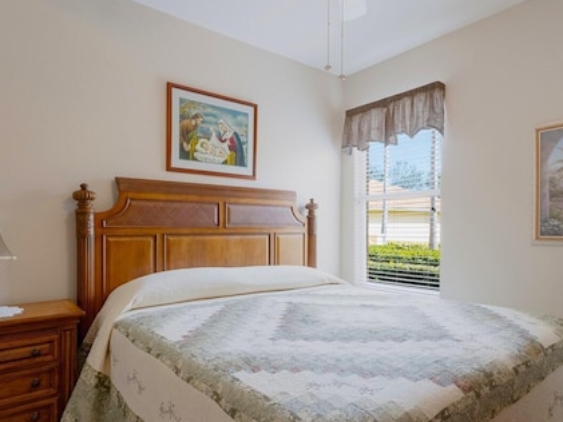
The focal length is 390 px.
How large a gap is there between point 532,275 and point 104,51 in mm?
3171

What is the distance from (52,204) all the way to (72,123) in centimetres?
52

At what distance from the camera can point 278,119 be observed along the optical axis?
3.38m

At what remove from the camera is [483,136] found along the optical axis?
2.86m

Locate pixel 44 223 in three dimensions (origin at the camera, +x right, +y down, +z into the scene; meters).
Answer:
(-1.39, 0.08, 2.23)

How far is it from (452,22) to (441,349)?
2494 millimetres

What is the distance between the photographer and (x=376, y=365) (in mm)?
1264

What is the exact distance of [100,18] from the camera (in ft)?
8.10

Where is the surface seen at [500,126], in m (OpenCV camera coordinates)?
(1.55, -0.60, 2.76)

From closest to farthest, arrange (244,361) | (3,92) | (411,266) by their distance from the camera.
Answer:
(244,361) < (3,92) < (411,266)

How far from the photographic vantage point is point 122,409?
5.43 feet

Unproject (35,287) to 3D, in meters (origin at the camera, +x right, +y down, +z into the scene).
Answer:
(-1.42, 0.45, 2.19)

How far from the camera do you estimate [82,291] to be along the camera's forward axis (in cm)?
224

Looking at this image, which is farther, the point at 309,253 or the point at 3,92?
the point at 309,253

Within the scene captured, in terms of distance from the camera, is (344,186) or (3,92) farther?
(344,186)

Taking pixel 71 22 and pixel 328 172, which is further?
pixel 328 172

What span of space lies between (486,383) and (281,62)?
294 cm

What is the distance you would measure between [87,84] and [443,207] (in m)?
2.71

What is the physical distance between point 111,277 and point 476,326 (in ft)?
6.67

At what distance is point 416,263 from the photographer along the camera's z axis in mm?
3381

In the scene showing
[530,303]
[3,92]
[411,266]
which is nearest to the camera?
[3,92]

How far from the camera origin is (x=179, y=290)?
221cm

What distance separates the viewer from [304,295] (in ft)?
8.08
